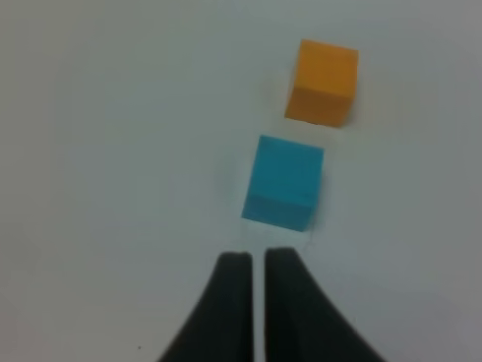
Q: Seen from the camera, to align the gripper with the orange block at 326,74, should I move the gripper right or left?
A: right
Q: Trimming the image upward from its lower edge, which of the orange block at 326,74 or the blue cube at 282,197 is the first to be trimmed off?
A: the blue cube
